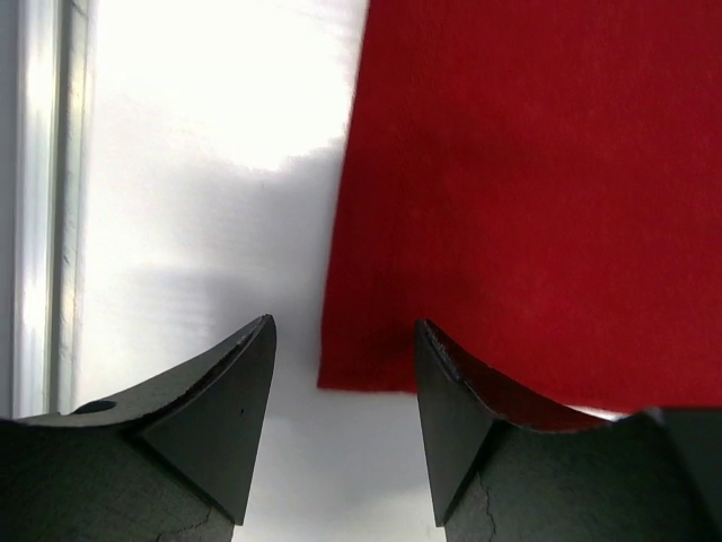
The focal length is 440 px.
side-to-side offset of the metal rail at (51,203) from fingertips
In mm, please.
It's 102 millimeters left.
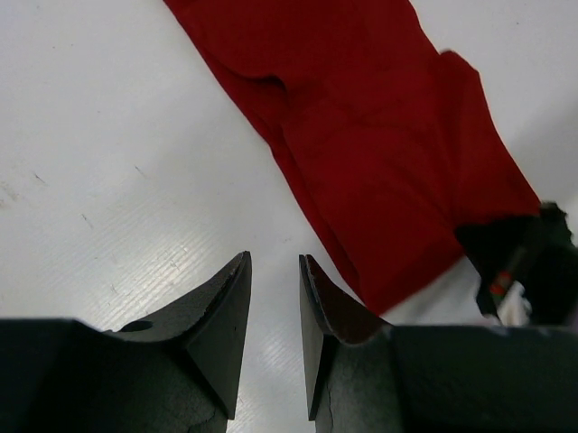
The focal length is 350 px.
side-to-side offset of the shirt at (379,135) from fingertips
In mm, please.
It's 95 millimeters right.
